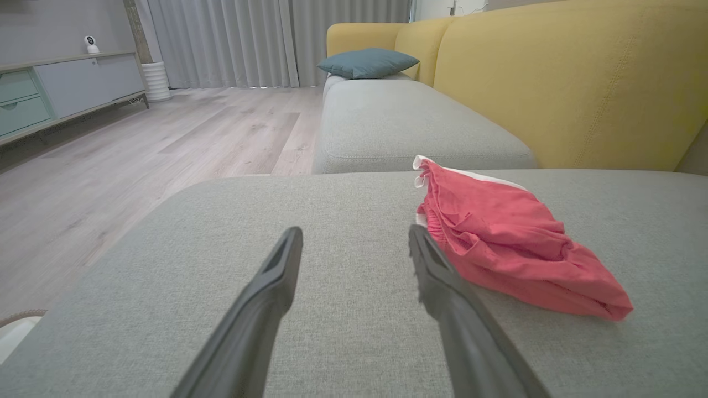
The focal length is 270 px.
Q1. Of the spot at <131, 199> and the spot at <154, 320>, which lies nearer to the camera?
A1. The spot at <154, 320>.

Q2. How far apart are the spot at <131, 199> and the spot at <138, 353> in real space, point to point (centimeters)?
A2. About 119.5 centimeters.

Q3. need distance the spot at <154, 320> to the spot at <244, 53>
(in centimeters)
A3. About 383.3 centimeters.

Q4. Please compute the straight-line distance between the spot at <222, 27> and the spot at <431, 83>. (in centimeters)
A4. About 290.6 centimeters.

